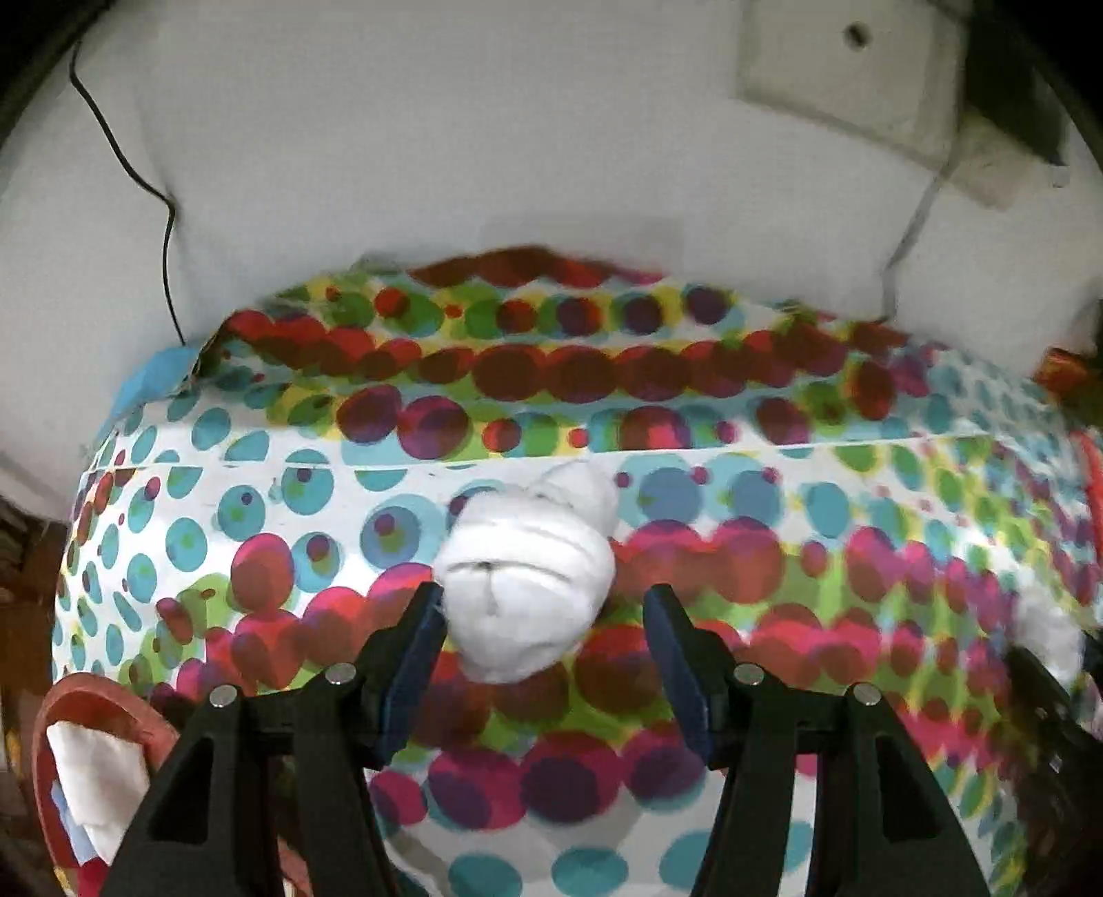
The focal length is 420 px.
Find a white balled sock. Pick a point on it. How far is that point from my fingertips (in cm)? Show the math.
Where the fingertips would meet: pixel (543, 585), depth ~ 13.1 cm
White balled sock: pixel (527, 579), depth ~ 10.6 cm
Forward = object depth - fingertip depth = 10.6 - 13.1 = -2.5 cm
Right of the fingertips ~ -0.4 cm
Down from the fingertips ~ -0.8 cm
Distance = sqrt(forward**2 + right**2 + down**2) = sqrt((-2.5)**2 + (-0.4)**2 + (-0.8)**2) = 2.7 cm
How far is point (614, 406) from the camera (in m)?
0.169
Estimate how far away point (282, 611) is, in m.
0.136
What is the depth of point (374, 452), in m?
0.163
